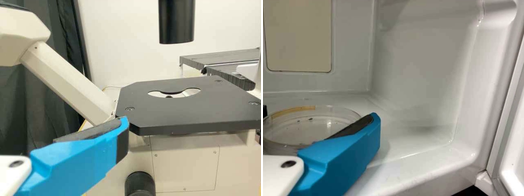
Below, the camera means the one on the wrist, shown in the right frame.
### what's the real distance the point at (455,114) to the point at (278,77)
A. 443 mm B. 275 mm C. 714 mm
B

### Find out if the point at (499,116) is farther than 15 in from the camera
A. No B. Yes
A

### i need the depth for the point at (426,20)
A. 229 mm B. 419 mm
A

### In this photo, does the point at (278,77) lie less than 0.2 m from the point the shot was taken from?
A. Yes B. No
B

